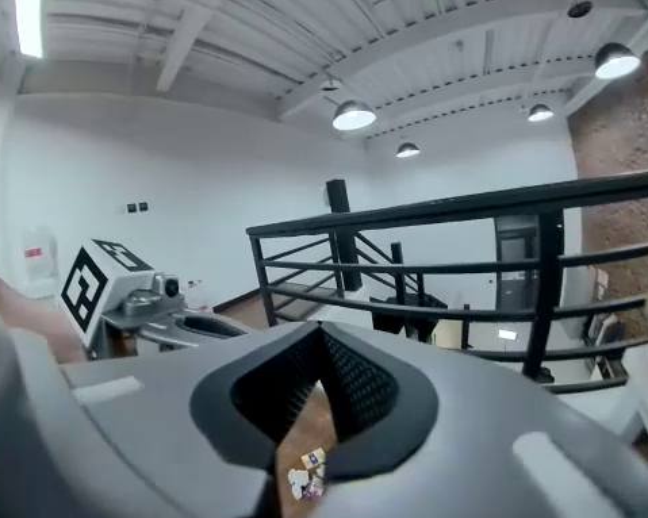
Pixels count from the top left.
Who is nearer to the camera, the surface at (265, 322) or the surface at (476, 111)? surface at (265, 322)
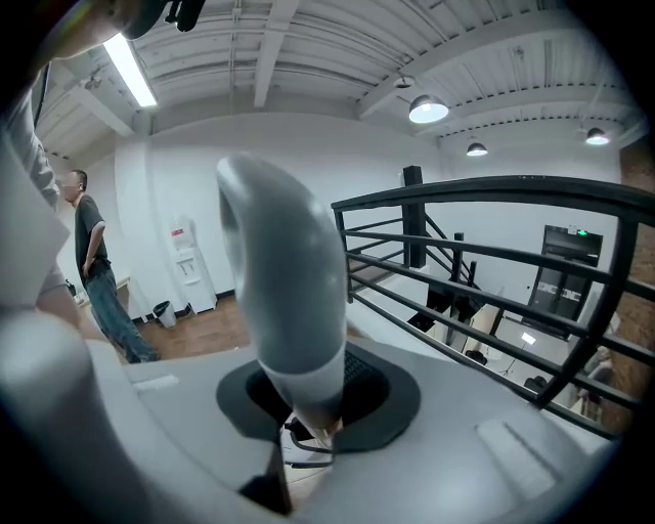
Who is nearer to the camera, the surface at (360, 120) or the surface at (440, 143)? surface at (360, 120)
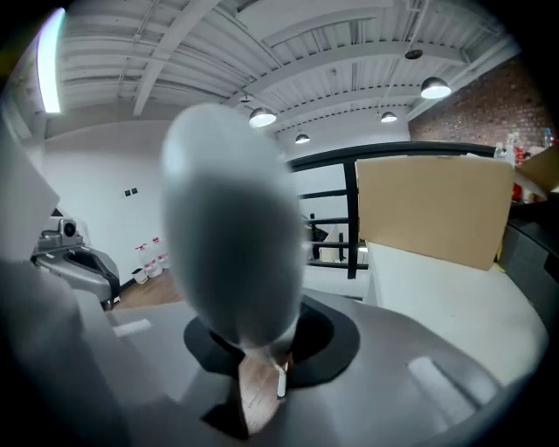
Who is nearer to the camera, the surface at (331, 237) or the surface at (344, 209)? surface at (331, 237)
